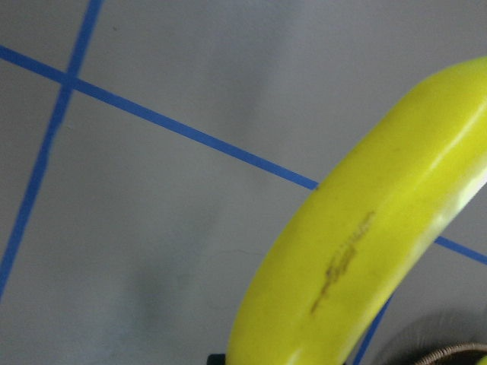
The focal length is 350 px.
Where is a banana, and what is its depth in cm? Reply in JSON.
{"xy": [362, 228], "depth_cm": 10.0}
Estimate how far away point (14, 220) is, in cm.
32.1
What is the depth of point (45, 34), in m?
0.296
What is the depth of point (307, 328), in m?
0.102
